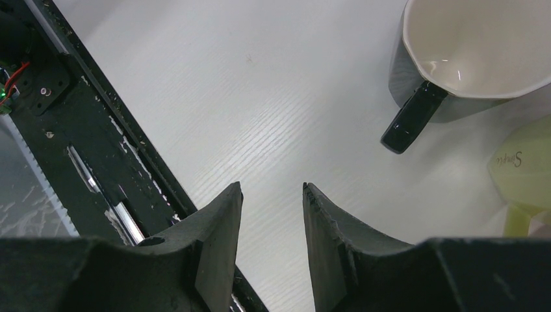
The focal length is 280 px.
pixel 107,101 depth estimate ... 33.2 centimetres
distance from pixel 433,17 to pixel 398,122 ... 7.3 centimetres
pixel 61,56 / pixel 107,101 distance ... 9.1 centimetres
depth at pixel 49,68 ... 34.5 centimetres
